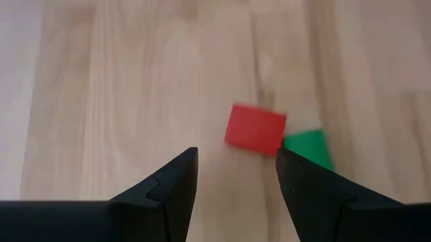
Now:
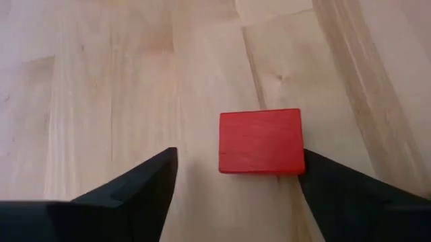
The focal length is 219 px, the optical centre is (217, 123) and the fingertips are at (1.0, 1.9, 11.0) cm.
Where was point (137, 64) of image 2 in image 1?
[167, 28]
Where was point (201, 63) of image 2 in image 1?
[216, 37]
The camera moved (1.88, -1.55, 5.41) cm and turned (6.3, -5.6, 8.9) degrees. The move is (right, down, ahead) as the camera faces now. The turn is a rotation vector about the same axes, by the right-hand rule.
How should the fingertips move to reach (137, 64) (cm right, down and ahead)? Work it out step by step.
In image 1: (167, 28)
Lens distortion: small
With the camera's turn undone = (167, 28) rotated by (-6.3, 5.6, -8.9) degrees = (179, 64)
Shift in x = 179 - 137 = 42 px
Pixels from centre = 179 - 217 = -38 px
Depth = (focal length * move right - pixels from centre * move ahead) / shift = (219 * 1.88 - (-38) * 5.41) / 42 = (411.72 - (-205.58)) / 42 = 617.3 / 42 = 14.7 cm
Right of the camera = (x - centre x) * depth / focal length = (137 - 217) * 14.7 / 219 = -5.4 cm
Down from the camera = (y - centre y) * depth / focal length = (64 - 123) * 14.7 / 219 = -4.0 cm
From the fingertips = (right, down, depth) - fingertips = (-5.4, -4.0, 14.7) - (1.0, 1.9, 11.0) = (-6.4, -5.9, 3.7) cm
Would closing now pinch that exact spot? no
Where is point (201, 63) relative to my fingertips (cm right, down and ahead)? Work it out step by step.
In image 1: (216, 37)
Lens distortion: small
With the camera's turn undone = (216, 37) rotated by (-6.3, 5.6, -8.9) degrees = (226, 63)
Shift in x = 226 - 201 = 25 px
Pixels from centre = 226 - 217 = 9 px
Depth = (focal length * move right - pixels from centre * move ahead) / shift = (219 * 1.88 - 9 * 5.41) / 25 = (411.72 - 48.69) / 25 = 363.03 / 25 = 14.5 cm
Right of the camera = (x - centre x) * depth / focal length = (201 - 217) * 14.5 / 219 = -1.1 cm
Down from the camera = (y - centre y) * depth / focal length = (63 - 123) * 14.5 / 219 = -4.0 cm
From the fingertips = (right, down, depth) - fingertips = (-1.1, -4.0, 14.5) - (1.0, 1.9, 11.0) = (-2.1, -5.9, 3.5) cm
Would closing now pinch that exact spot? no
